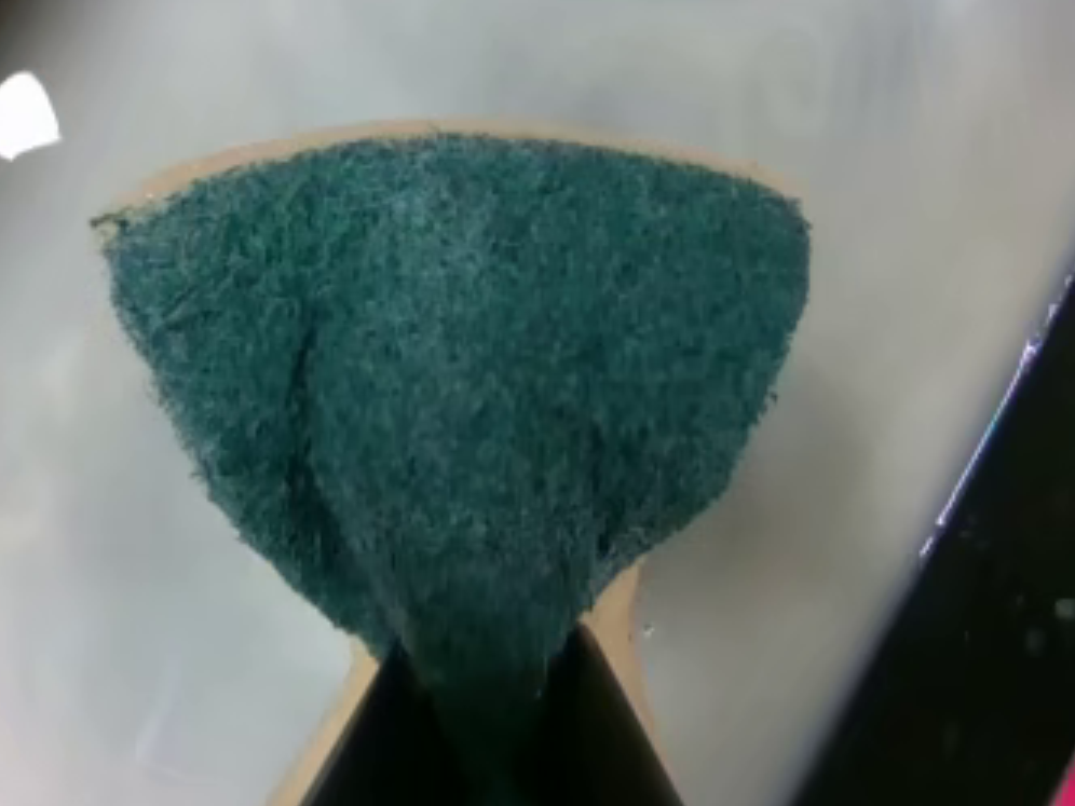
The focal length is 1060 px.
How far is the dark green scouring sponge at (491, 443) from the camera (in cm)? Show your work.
Actual size: about 5.0 cm
Opposite edges: (284, 575), (807, 244)
Apparent size = sqrt((807 - 284)^2 + (575 - 244)^2) = 619 px
Depth = focal length * actual size / apparent size = 1060 * 5.0 / 619 = 8.6 cm
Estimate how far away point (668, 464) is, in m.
0.084
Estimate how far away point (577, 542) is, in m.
0.083
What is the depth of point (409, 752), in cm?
7.0
